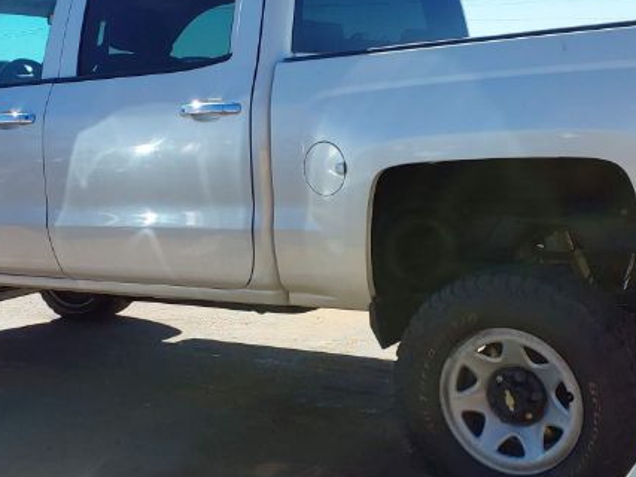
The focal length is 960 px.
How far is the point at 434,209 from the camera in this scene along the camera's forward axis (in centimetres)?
379

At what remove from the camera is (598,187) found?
3536mm

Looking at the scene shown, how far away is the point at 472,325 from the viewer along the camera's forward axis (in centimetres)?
336

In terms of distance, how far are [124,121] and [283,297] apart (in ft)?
3.37

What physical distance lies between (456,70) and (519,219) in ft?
2.14

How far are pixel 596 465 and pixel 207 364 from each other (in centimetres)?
307

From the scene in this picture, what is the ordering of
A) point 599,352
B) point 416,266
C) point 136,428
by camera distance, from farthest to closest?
point 136,428, point 416,266, point 599,352

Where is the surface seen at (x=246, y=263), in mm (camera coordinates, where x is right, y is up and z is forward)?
(-285, -97, 3848)

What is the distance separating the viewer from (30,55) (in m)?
4.74

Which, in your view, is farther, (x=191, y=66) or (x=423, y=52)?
(x=191, y=66)

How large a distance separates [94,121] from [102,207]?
14.9 inches

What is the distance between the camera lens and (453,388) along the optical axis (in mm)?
3459

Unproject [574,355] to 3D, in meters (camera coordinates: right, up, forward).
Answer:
(0.84, -0.38, 3.18)

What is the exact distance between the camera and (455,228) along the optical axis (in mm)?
3816

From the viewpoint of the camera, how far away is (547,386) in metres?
3.34

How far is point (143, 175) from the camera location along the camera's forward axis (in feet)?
13.3

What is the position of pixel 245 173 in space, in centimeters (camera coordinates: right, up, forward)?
(-29, 25, 377)

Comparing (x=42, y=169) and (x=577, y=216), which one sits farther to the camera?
(x=42, y=169)

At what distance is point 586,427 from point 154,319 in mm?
4469

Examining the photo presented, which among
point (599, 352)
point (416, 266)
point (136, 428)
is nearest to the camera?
point (599, 352)

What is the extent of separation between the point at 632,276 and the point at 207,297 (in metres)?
1.70

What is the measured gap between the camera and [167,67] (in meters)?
4.10

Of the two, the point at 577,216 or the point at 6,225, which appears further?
the point at 6,225
